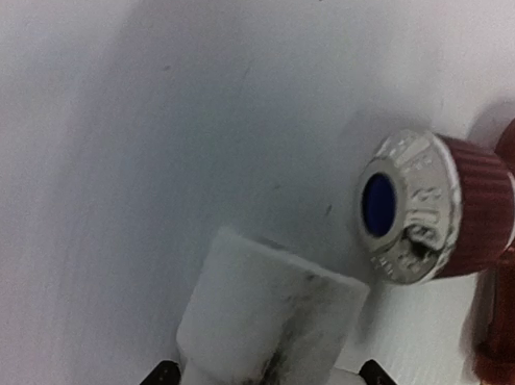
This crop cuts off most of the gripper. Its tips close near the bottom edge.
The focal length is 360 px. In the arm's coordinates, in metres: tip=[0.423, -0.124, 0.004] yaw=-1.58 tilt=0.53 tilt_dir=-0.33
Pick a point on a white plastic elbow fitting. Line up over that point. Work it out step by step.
White plastic elbow fitting: pixel (271, 316)
Where the gripper would land: (273, 376)
Offset right in the picture ≈ -0.004 m
Offset up in the picture ≈ 0.025 m
Picture right, in the arm's axes = (cos(yaw), sin(yaw)) = (cos(-1.58), sin(-1.58)) = (-0.009, -1.000)
Picture up, in the arm's axes = (-sin(yaw), cos(yaw)) = (1.000, -0.009)
Move = offset right × picture right + offset up × picture up = -0.004 × (-0.009, -1.000) + 0.025 × (1.000, -0.009) = (0.025, 0.004) m
Target = tip + move = (0.423, -0.124) + (0.025, 0.004) = (0.448, -0.120) m
Distance to move = √(0.025² + 0.004²) = 0.025 m
Lined up before the move (within 0.02 m)? 0.025 ≥ 0.02, so no
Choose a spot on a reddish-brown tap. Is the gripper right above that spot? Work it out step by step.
Reddish-brown tap: pixel (490, 233)
Where the gripper would land: (273, 376)
Offset right in the picture ≈ 0.046 m
Offset up in the picture ≈ 0.041 m
Picture right, in the arm's axes = (cos(yaw), sin(yaw)) = (cos(-1.58), sin(-1.58)) = (-0.009, -1.000)
Picture up, in the arm's axes = (-sin(yaw), cos(yaw)) = (1.000, -0.009)
Move = offset right × picture right + offset up × picture up = 0.046 × (-0.009, -1.000) + 0.041 × (1.000, -0.009) = (0.041, -0.046) m
Target = tip + move = (0.423, -0.124) + (0.041, -0.046) = (0.464, -0.170) m
Distance to move = √(0.041² + (-0.046)²) = 0.062 m
Lined up (within 0.02 m)? 0.062 ≥ 0.02, so no
